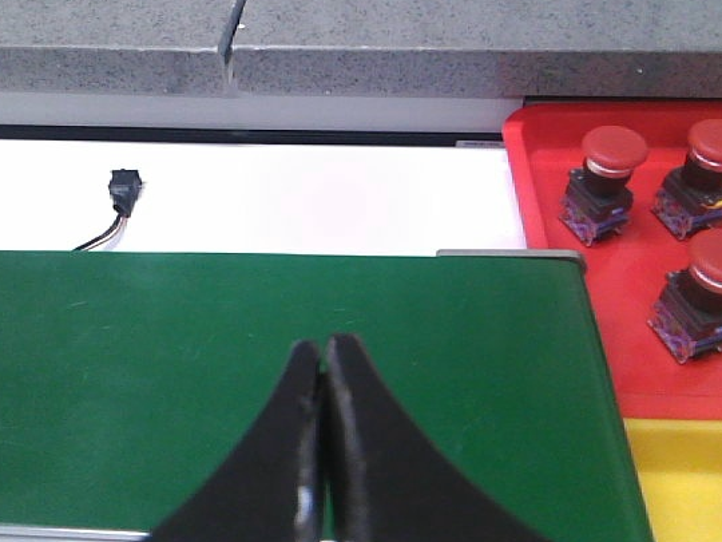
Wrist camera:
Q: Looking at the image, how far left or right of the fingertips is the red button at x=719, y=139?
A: 0.236 meters right
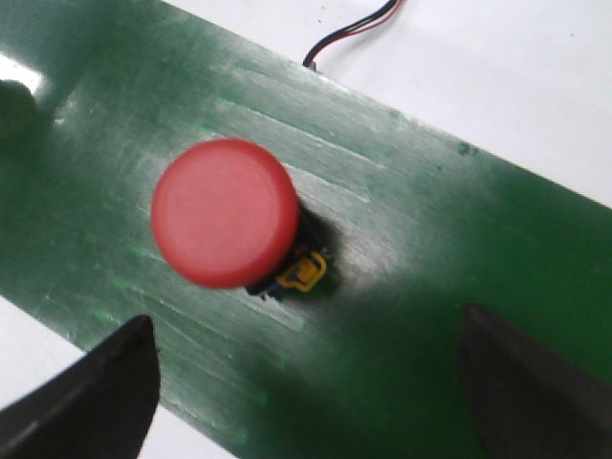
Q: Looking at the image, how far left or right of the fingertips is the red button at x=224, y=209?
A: 0.023 meters left
